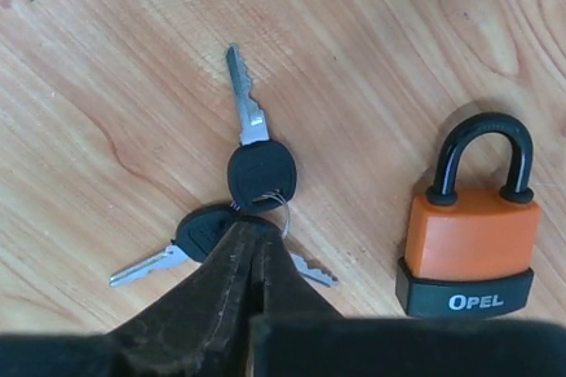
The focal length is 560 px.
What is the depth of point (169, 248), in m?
0.193
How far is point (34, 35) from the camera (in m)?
0.154
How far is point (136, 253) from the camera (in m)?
0.194
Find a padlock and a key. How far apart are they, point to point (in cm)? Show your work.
Padlock: pixel (463, 267), depth ≈ 18.7 cm
Key: pixel (261, 171), depth ≈ 17.8 cm
Gap in the image plane ≈ 7.5 cm
Depth gap = 18.7 - 17.8 = 0.9 cm
Straight-line distance = √(gap in the image plane² + depth gap²) = √(7.5² + 0.9²) = 7.6 cm
